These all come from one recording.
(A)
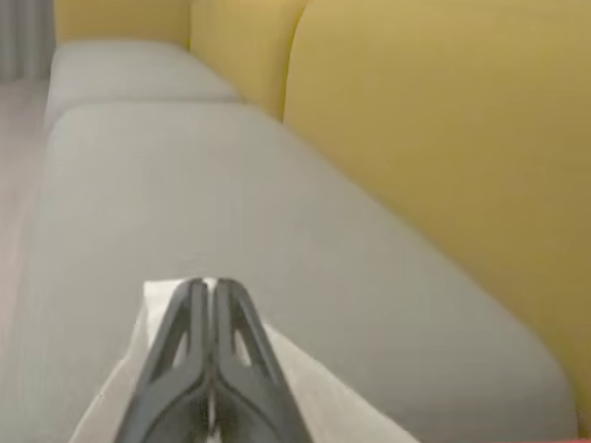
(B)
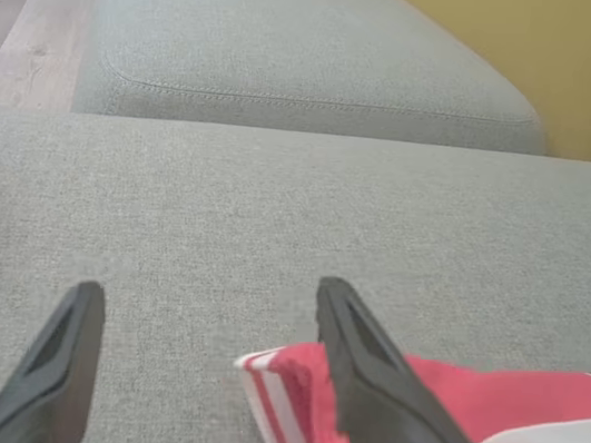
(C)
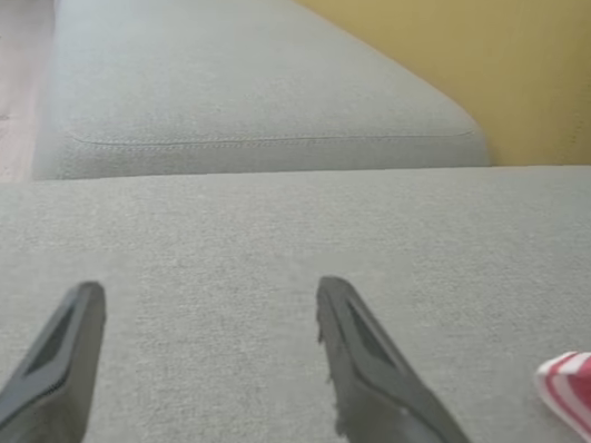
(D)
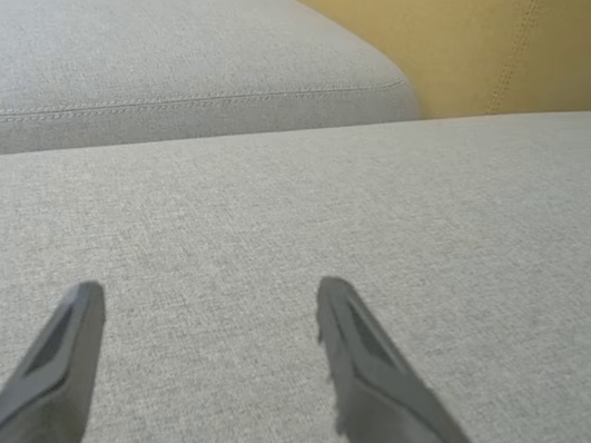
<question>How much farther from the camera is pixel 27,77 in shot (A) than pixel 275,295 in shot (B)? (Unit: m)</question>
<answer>2.95 metres</answer>
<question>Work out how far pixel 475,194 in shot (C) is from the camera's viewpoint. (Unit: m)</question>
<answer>0.45 metres</answer>
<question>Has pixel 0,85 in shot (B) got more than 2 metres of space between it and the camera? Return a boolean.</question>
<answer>False</answer>
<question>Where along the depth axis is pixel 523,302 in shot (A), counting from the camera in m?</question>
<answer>0.69 metres</answer>
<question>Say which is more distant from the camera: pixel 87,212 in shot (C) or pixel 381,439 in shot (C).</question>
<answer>Pixel 87,212 in shot (C)</answer>
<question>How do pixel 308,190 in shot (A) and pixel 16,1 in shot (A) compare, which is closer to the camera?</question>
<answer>Pixel 308,190 in shot (A)</answer>
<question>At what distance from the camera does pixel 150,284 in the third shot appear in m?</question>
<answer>0.29 metres</answer>
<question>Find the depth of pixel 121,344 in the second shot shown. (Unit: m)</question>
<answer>0.21 metres</answer>
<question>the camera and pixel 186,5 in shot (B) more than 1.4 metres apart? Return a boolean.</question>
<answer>False</answer>
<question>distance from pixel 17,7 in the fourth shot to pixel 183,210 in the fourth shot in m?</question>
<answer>0.48 metres</answer>
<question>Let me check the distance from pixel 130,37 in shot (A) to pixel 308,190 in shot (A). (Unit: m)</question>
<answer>2.00 metres</answer>
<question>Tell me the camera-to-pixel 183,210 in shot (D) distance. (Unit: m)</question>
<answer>0.27 metres</answer>
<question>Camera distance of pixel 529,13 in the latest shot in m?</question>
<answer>0.61 metres</answer>
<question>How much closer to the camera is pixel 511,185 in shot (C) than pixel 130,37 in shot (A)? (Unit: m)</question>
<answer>2.04 metres</answer>
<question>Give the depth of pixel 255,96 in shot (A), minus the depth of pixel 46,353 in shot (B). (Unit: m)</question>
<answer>1.56 metres</answer>
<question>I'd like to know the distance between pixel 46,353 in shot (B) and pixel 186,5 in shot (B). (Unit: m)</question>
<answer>0.70 metres</answer>
